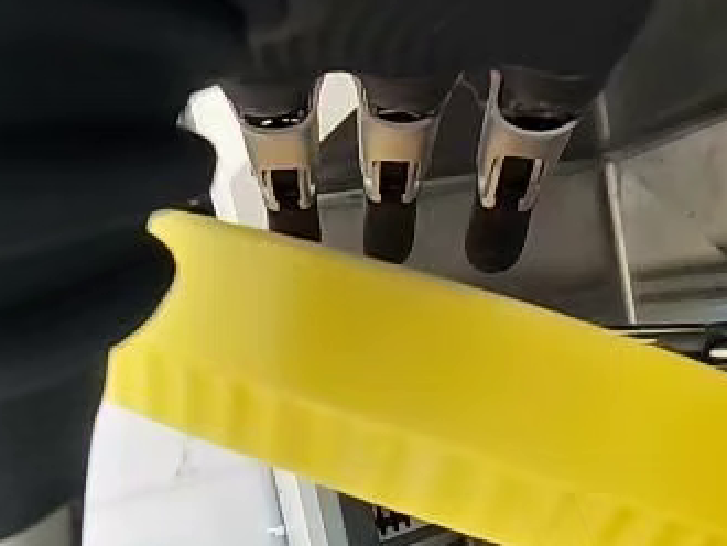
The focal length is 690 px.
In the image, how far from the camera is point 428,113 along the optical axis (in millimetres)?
161

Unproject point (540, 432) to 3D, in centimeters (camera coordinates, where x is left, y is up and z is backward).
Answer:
(-2.5, -2.2, -9.6)

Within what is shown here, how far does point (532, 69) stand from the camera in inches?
4.59

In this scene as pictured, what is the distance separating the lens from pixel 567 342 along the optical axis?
4.01 inches

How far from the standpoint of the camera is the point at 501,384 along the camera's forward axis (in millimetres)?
101

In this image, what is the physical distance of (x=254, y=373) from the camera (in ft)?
0.376

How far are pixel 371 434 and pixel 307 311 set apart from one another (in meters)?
0.023

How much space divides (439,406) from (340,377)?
0.017 metres

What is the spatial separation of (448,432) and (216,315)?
0.145ft

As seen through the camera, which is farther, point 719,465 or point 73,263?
point 719,465

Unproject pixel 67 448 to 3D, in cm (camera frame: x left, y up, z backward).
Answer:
(2.6, -1.5, -5.8)

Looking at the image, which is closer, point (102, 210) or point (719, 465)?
point (102, 210)

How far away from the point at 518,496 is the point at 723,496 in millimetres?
34

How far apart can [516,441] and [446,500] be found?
1.4cm

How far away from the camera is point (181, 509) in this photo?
0.486 metres

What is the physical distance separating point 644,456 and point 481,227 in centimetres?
9.6

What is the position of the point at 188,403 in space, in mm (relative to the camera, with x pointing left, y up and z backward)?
(30, -23, -117)

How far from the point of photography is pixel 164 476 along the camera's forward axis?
1.583ft

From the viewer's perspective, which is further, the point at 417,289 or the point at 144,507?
the point at 144,507

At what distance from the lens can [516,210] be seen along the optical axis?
175 mm

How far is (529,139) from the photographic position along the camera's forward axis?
152mm

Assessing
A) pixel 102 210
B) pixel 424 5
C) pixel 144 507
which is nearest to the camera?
pixel 102 210

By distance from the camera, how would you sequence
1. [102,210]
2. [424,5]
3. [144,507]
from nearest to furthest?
[102,210] < [424,5] < [144,507]
